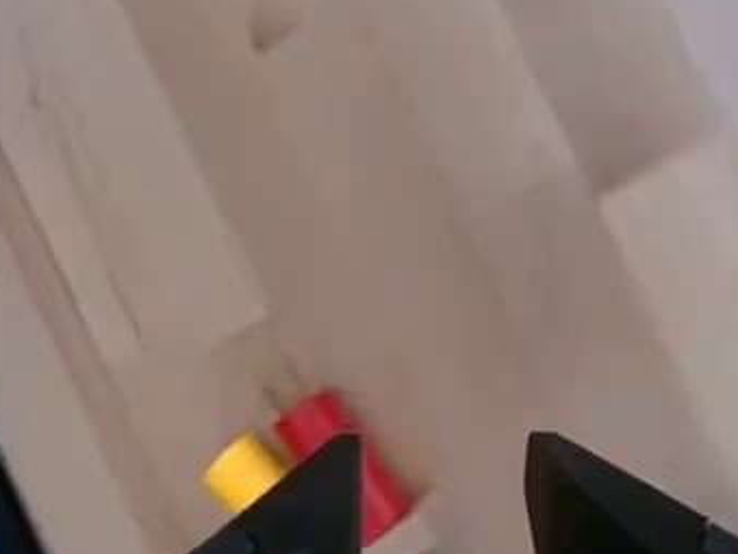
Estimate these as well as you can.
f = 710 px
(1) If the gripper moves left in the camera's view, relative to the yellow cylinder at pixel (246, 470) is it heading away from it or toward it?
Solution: toward it
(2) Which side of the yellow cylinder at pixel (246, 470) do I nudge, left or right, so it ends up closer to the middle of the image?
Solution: left
